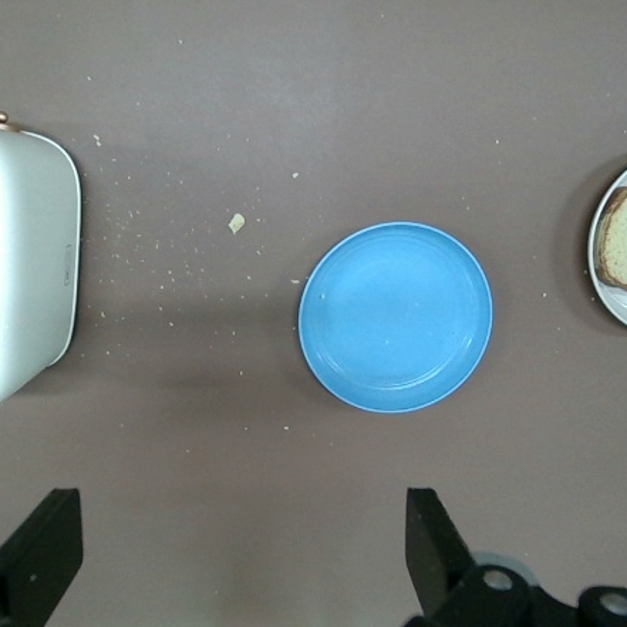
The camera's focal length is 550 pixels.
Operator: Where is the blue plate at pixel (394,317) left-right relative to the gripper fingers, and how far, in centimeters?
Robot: 12.9 centimeters to the right
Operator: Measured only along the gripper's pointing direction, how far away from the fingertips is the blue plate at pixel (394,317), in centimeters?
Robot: 41.3 centimeters
